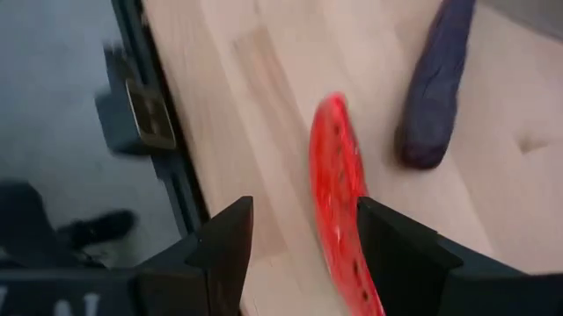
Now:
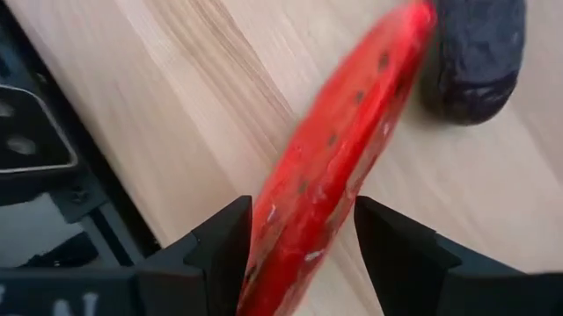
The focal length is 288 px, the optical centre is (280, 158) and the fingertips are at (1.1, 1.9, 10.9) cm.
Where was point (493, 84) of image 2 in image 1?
[431, 149]
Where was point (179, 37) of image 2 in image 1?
[250, 82]
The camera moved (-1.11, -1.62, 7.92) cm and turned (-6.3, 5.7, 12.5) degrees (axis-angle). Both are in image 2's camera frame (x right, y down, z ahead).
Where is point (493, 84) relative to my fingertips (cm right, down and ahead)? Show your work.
Match in image 1: (431, 149)
Lens distortion: small
With the camera's turn undone = (431, 149) rotated by (6.3, -5.7, -12.5) degrees = (390, 90)
Disparity in x = 390 - 493 = -103 px
Pixels from centre = 390 - 280 = 110 px
Depth = (focal length * move right - pixels from centre * move ahead) / disparity = (288 * (-1.11) - 110 * 7.92) / (-103) = (-319.68 - 871.2) / (-103) = -1190.88 / (-103) = 11.6 cm
Right of the camera = (x - centre x) * depth / focal length = (493 - 280) * 11.6 / 288 = 8.6 cm
Down from the camera = (y - centre y) * depth / focal length = (84 - 158) * 11.6 / 288 = -3.0 cm
Offset = (right, down, depth) - fingertips = (8.6, -3.0, 11.6) - (1.1, 1.9, 10.9) = (7.5, -4.9, 0.7) cm
Between the fingers? no
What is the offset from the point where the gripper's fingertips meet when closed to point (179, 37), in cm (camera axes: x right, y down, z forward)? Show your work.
Match in image 1: (250, 82)
Lens distortion: small
With the camera's turn undone = (250, 82) rotated by (6.3, -5.7, -12.5) degrees = (199, 58)
Disparity in y = 58 - 37 = 21 px
Pixels from centre = 58 - 158 = -100 px
Depth = (focal length * move down - pixels from centre * move ahead) / disparity = (288 * (-1.62) - (-100) * 7.92) / 21 = (-466.56 - (-792)) / 21 = 325.44 / 21 = 15.5 cm
Right of the camera = (x - centre x) * depth / focal length = (179 - 280) * 15.5 / 288 = -5.4 cm
Down from the camera = (y - centre y) * depth / focal length = (37 - 158) * 15.5 / 288 = -6.5 cm
Offset = (right, down, depth) - fingertips = (-5.4, -6.5, 15.5) - (1.1, 1.9, 10.9) = (-6.5, -8.4, 4.6) cm
Between the fingers? no
